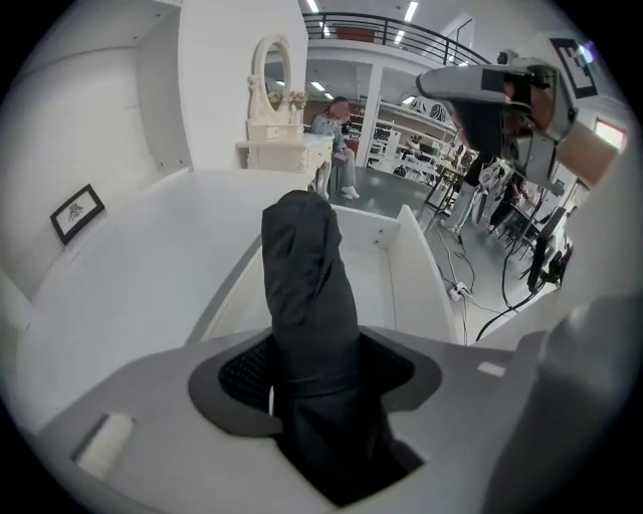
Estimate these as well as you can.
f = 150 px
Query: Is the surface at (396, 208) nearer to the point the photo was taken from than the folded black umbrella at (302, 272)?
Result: No.
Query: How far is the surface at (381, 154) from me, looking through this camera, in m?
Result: Somewhere near 3.464 metres.
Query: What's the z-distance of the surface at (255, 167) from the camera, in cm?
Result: 86.5 centimetres or so.
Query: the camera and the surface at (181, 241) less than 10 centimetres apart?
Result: No.
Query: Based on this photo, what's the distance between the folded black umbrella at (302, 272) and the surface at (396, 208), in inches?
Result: ~99.1 inches
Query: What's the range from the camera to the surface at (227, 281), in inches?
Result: I'd say 4.9 inches.
